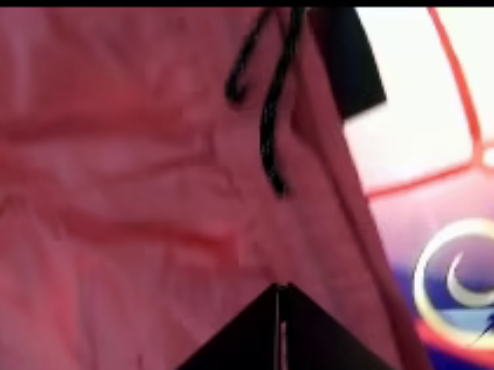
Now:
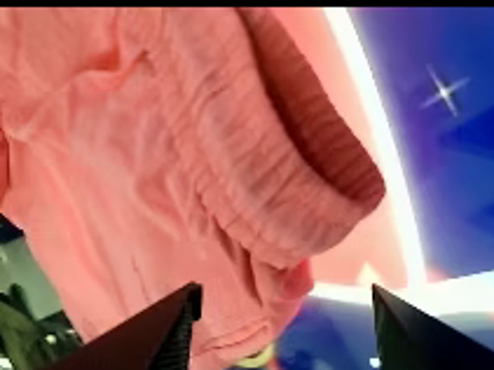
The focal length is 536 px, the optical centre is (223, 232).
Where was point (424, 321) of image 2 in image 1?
on the gripper
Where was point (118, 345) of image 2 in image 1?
on the gripper
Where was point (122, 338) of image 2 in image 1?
on the gripper
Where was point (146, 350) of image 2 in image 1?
on the gripper
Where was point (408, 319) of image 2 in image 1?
on the gripper
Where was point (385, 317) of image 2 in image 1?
on the gripper
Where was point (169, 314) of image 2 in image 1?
on the gripper
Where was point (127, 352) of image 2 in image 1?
on the gripper
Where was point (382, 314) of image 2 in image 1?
on the gripper
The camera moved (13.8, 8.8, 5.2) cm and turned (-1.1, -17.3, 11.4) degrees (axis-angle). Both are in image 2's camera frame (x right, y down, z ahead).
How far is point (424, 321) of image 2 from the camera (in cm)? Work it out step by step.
Match in image 1: it moves with the camera, so can't triangulate
Estimated depth ≈ 13.5 cm
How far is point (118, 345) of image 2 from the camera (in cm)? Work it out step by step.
Match in image 1: it moves with the camera, so can't triangulate
Estimated depth ≈ 12.1 cm
